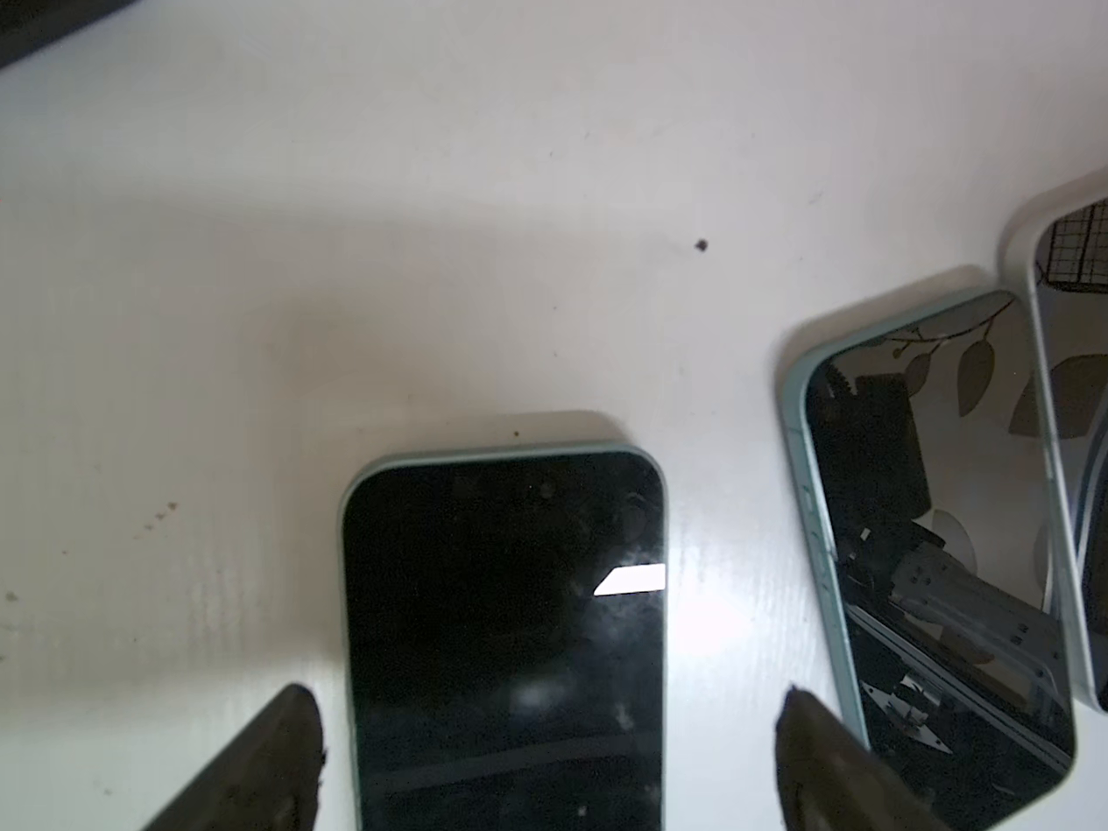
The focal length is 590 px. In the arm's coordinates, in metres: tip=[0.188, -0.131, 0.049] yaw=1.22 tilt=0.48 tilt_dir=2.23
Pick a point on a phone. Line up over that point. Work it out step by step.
Phone: pixel (502, 554)
Spot straight below the gripper: (500, 626)
Error right in the picture: about 0.000 m
Error up in the picture: about 0.016 m
Picture right, in the arm's axes = (cos(yaw), sin(yaw)) = (cos(1.22), sin(1.22)) = (0.344, 0.939)
Picture up, in the arm's axes = (-sin(yaw), cos(yaw)) = (-0.939, 0.344)
Move = error right * picture right + error up * picture up = 0.000 * (0.344, 0.939) + 0.016 * (-0.939, 0.344) = (-0.015, 0.006) m
New position = tip + move = (0.188, -0.131) + (-0.015, 0.006) = (0.173, -0.125) m
Distance to move = sqrt((-0.015)^2 + 0.006^2) = 0.016 m
Already lined up (within 0.02 m)? 0.016 < 0.02, so yes
